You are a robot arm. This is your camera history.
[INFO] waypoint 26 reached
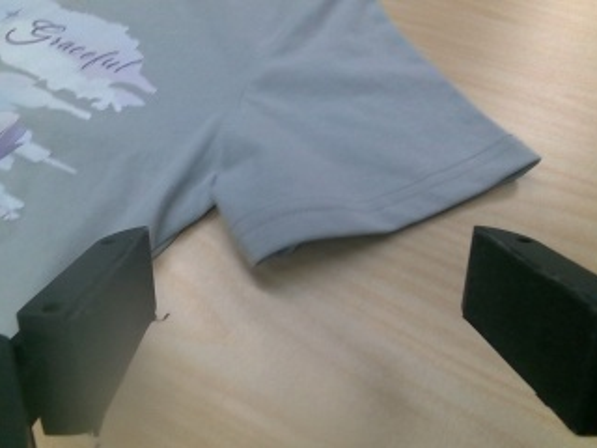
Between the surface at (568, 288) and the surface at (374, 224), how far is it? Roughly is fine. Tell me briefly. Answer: About 4 in, straight-line.
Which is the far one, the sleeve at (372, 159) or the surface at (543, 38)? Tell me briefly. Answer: The surface at (543, 38), by depth.
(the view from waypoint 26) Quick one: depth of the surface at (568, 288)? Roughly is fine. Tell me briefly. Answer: The camera is 3 in from the surface at (568, 288).
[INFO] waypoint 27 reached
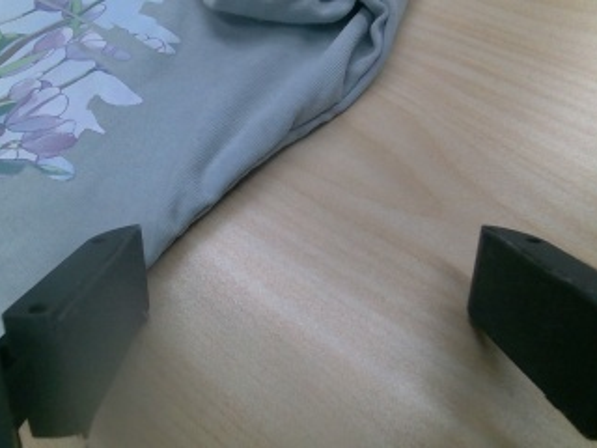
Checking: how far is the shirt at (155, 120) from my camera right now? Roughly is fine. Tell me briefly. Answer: The depth is 5 in.
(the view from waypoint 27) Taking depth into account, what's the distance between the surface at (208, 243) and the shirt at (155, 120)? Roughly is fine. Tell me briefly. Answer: roughly 2 in
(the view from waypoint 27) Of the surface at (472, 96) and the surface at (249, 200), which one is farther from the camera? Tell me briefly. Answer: Probably the surface at (472, 96).
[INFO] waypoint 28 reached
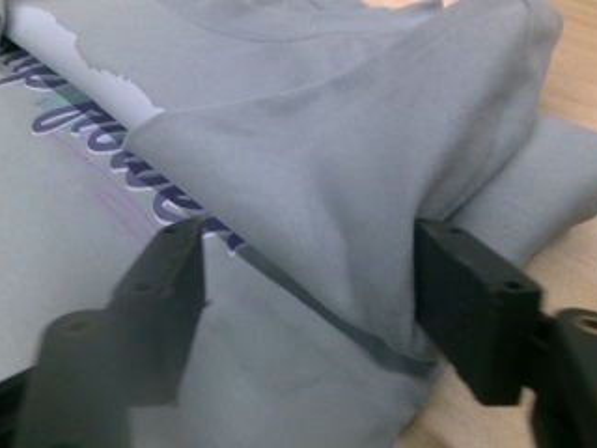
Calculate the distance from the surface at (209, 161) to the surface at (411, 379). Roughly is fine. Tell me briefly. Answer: I'd say 3 in.
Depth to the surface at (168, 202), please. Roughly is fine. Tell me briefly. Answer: It's roughly 5 in from the lens.
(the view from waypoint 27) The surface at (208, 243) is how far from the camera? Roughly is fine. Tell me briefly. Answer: Around 4 in.
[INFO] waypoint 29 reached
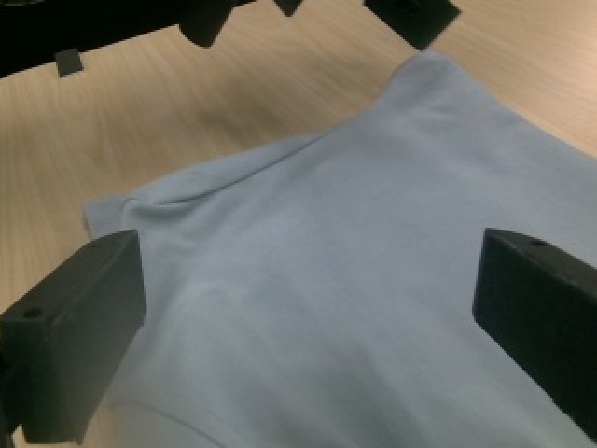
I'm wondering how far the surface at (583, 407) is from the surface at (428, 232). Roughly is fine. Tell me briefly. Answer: Best guess: 5 in.
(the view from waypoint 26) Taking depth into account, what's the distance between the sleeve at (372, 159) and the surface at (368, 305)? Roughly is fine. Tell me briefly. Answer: Around 3 in, point to point.
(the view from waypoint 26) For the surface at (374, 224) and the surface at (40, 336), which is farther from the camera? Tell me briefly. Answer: The surface at (374, 224).
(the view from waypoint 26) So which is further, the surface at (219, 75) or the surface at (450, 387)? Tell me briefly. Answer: Probably the surface at (219, 75).
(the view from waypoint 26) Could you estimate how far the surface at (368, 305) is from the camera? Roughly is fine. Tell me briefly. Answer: 6 in.
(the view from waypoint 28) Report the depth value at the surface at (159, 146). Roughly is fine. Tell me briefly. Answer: 5 in, roughly.
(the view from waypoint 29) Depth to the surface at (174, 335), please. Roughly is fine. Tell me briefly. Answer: Around 7 in.
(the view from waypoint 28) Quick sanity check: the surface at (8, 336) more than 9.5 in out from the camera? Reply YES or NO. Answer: NO
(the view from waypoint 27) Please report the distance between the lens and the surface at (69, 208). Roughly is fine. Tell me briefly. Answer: 4 in or so.
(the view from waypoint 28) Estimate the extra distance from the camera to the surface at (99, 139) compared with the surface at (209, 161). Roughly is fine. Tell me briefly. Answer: Around 2 in, I think.
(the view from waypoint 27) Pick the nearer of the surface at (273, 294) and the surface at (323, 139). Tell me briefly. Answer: The surface at (273, 294) is nearer the lens.
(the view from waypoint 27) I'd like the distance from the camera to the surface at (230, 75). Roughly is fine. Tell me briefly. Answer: Maybe 5 in.
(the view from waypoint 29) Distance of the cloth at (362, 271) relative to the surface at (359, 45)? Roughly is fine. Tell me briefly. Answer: Somewhere around 9 in.
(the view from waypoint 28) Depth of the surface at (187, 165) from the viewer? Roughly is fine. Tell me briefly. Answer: Estimated at 4 in.
